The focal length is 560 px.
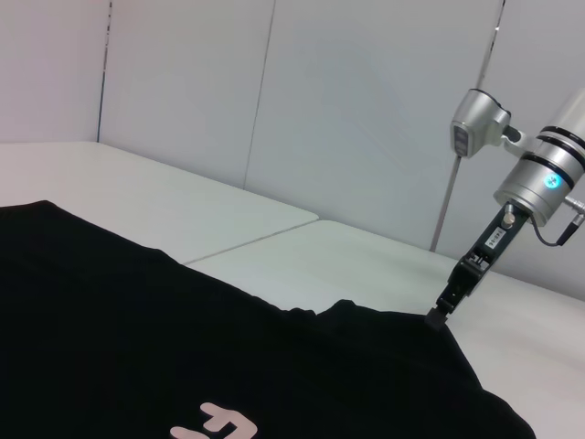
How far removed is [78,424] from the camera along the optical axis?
0.364m

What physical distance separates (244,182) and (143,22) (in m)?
0.385

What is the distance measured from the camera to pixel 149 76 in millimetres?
1143

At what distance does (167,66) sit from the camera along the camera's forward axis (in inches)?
44.03

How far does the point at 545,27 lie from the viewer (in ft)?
2.665

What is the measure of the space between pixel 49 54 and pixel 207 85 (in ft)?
0.998

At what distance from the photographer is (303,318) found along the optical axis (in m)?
0.558

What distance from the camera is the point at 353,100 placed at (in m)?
0.960

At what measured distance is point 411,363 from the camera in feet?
1.641

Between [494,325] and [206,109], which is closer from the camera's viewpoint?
[494,325]

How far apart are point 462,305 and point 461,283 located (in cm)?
18.0

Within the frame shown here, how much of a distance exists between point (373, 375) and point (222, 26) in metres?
0.778

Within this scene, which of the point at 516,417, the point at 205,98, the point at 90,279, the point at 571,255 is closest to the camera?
the point at 516,417

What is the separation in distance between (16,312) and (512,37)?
75.4 cm

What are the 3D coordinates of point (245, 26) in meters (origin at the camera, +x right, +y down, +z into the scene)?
(-0.074, -0.362, 1.026)

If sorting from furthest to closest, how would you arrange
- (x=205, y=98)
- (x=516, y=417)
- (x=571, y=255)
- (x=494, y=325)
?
(x=205, y=98)
(x=571, y=255)
(x=494, y=325)
(x=516, y=417)

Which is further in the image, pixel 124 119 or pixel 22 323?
pixel 124 119

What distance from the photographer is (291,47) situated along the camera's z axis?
0.994 meters

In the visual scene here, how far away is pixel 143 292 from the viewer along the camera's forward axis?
0.563 meters

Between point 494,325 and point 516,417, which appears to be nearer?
point 516,417

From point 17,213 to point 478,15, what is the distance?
0.711m

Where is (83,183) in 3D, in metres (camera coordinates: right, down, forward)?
(-0.328, -0.065, 0.908)

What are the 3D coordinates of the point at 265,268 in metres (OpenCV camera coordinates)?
(-0.026, 0.058, 0.708)
